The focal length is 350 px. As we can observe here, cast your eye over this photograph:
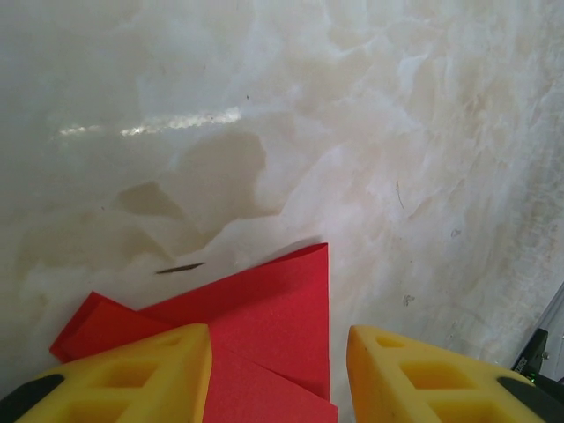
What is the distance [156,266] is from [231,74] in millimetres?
49

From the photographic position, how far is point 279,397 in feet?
0.377

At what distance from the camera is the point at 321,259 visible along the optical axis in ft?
0.377

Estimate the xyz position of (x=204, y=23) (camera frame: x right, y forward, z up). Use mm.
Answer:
(-16, 76, 42)

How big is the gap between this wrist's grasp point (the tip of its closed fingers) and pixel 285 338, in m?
0.018

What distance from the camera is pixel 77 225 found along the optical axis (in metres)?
0.068

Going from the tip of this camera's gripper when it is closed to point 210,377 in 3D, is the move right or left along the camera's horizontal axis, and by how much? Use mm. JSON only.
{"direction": "left", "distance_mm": 19}

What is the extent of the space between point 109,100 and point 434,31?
0.429 ft

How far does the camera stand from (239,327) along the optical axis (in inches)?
3.83

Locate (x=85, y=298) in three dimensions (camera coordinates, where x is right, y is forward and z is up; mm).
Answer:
(-40, 71, -17)

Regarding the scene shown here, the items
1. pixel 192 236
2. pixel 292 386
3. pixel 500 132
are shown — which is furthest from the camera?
pixel 500 132

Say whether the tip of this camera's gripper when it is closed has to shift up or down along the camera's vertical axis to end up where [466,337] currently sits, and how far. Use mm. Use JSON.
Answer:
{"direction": "down", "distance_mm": 55}

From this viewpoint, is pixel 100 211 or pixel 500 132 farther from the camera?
pixel 500 132

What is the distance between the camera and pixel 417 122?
14.4cm

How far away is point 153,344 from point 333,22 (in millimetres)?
99

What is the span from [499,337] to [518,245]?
9.0 cm

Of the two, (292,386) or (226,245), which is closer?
(226,245)

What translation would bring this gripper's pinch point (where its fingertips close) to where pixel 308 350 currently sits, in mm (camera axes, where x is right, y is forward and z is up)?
(10, 26, -13)

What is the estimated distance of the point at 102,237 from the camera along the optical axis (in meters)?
0.071

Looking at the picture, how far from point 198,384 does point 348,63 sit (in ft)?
0.331

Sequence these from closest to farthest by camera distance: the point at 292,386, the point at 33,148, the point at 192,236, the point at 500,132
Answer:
the point at 33,148 < the point at 192,236 < the point at 292,386 < the point at 500,132

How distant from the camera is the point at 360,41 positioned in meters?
0.111

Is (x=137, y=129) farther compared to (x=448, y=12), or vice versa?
(x=448, y=12)

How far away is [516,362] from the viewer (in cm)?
38.6

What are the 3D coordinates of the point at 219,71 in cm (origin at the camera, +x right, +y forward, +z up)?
(-1.3, 8.1, 3.3)

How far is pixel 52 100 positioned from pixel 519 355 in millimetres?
493

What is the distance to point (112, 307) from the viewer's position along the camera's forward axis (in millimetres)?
74
